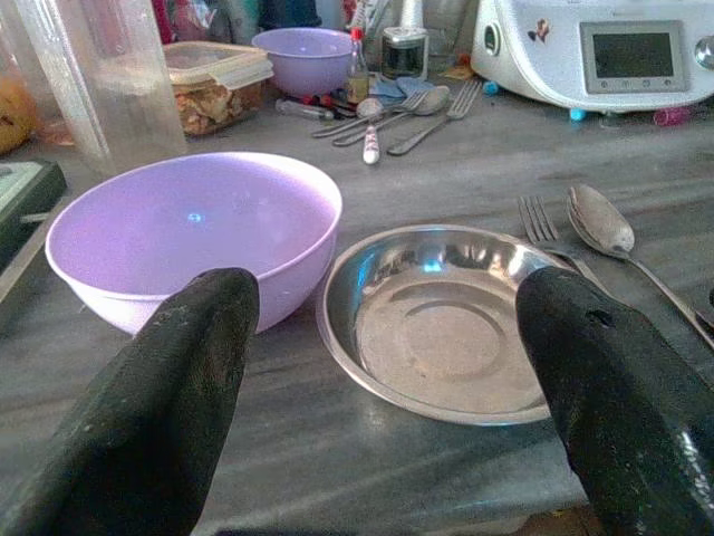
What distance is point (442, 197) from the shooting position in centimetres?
36.4

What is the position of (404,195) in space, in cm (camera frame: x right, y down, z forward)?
(3.8, -5.6, 36.6)

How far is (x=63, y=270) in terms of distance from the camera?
0.19 metres

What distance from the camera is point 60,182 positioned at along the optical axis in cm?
37.7

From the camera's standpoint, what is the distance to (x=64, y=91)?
0.33 meters

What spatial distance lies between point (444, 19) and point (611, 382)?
0.71 meters

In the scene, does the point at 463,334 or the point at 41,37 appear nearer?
the point at 463,334

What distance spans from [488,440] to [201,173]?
218mm

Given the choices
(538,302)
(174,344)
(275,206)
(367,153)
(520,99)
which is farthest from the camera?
(520,99)

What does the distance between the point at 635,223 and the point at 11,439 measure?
1.297 ft

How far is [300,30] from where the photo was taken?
602mm

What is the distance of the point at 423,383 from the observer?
21.0 cm

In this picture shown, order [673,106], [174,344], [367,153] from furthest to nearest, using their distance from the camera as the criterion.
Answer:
[673,106]
[367,153]
[174,344]

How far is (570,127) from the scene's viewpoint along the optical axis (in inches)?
19.47

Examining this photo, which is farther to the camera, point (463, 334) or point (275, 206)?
point (275, 206)

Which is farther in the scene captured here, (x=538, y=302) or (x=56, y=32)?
(x=56, y=32)

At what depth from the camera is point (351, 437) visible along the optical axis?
0.627ft

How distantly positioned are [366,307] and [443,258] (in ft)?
0.19

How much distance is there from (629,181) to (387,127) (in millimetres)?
242

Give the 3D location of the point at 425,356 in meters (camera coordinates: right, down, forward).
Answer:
(0.034, 0.046, 0.224)

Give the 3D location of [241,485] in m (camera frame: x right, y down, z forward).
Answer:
(-0.046, 0.087, 0.175)

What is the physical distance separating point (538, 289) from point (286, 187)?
199mm

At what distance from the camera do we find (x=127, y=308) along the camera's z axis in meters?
0.18
